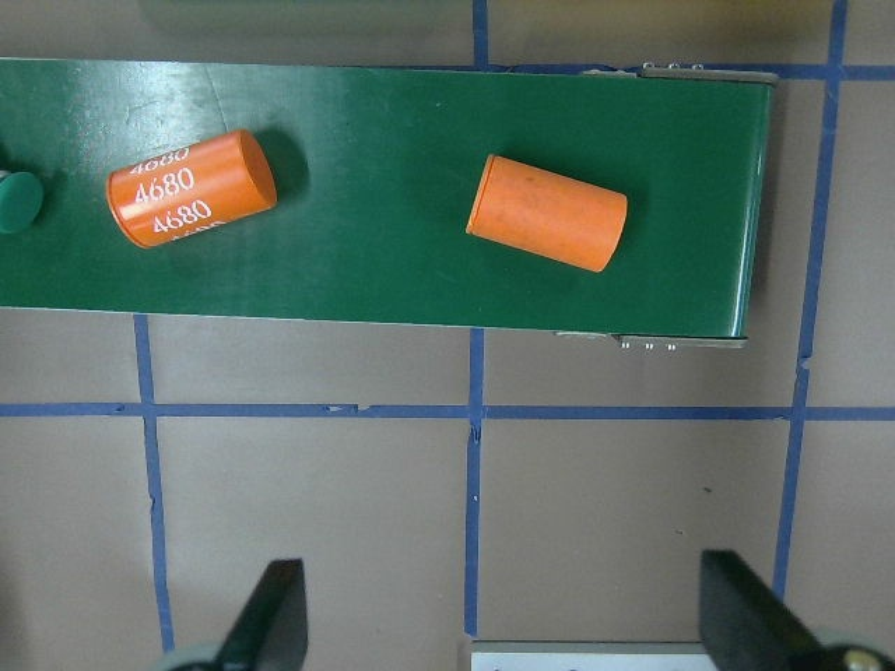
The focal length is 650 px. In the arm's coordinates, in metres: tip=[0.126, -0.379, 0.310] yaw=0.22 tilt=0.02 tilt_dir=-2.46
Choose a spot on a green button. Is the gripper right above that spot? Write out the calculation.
Green button: pixel (20, 188)
Where the gripper would land: (477, 361)
Offset right in the picture ≈ -0.269 m
Offset up in the picture ≈ 0.124 m
Picture right, in the arm's axes = (cos(yaw), sin(yaw)) = (cos(0.22), sin(0.22)) = (0.976, 0.218)
Picture up, in the arm's axes = (-sin(yaw), cos(yaw)) = (-0.218, 0.976)
Move = offset right × picture right + offset up × picture up = -0.269 × (0.976, 0.218) + 0.124 × (-0.218, 0.976) = (-0.290, 0.062) m
Goal = tip + move = (0.126, -0.379) + (-0.290, 0.062) = (-0.164, -0.317) m
Length of the move = √((-0.290)² + 0.062²) = 0.297 m
Lined up (within 0.02 m)? 0.297 ≥ 0.02, so no
